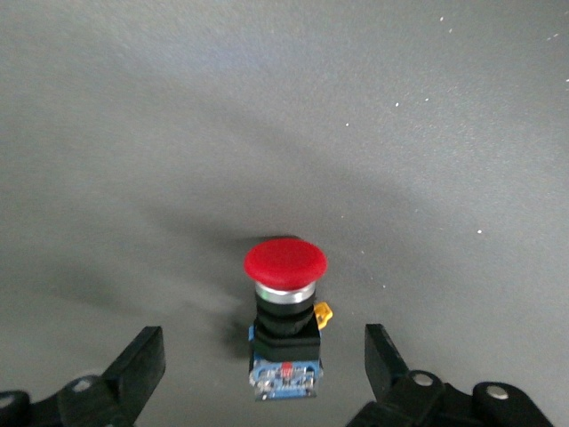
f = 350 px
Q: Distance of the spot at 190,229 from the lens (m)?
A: 0.172 m.
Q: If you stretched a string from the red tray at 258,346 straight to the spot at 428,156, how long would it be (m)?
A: Not in view.
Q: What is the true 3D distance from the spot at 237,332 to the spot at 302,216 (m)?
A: 0.076 m.
